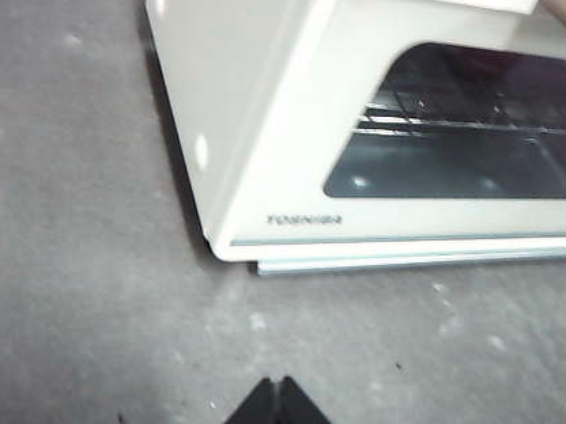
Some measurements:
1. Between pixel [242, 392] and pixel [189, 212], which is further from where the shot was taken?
Pixel [189, 212]
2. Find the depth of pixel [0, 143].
34.4 centimeters
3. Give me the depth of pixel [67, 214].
32.6 centimeters
